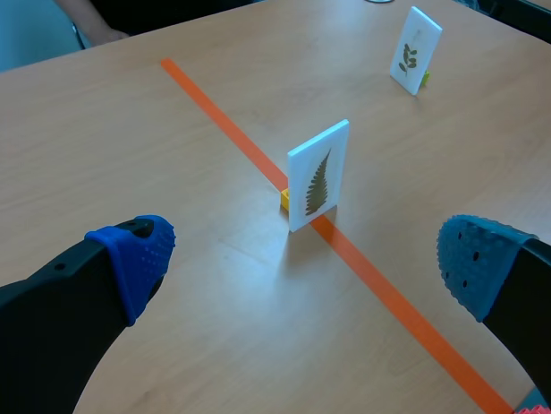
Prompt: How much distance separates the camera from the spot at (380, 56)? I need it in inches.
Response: 22.2 inches

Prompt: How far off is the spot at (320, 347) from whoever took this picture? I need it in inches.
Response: 11.3 inches

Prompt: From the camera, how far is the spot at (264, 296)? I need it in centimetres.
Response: 31.2 centimetres

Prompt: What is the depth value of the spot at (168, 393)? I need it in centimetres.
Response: 26.2 centimetres

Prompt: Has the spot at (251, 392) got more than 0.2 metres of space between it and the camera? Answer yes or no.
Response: yes

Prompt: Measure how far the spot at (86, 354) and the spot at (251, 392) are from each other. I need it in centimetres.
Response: 21.6 centimetres

